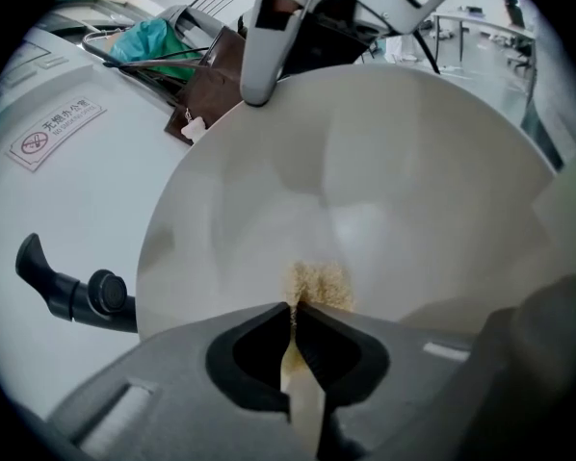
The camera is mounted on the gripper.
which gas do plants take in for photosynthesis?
Carbon dioxide
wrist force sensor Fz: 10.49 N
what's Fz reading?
10.49 N
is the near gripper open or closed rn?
It's closed on a thin, pale handle.
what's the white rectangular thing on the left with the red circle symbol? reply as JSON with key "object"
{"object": "no-smoking sign"}
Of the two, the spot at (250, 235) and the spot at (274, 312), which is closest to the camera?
Between the spot at (250, 235) and the spot at (274, 312), the lens is nearest to the spot at (274, 312).
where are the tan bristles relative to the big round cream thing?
The tan bristles are inside the cream pan.
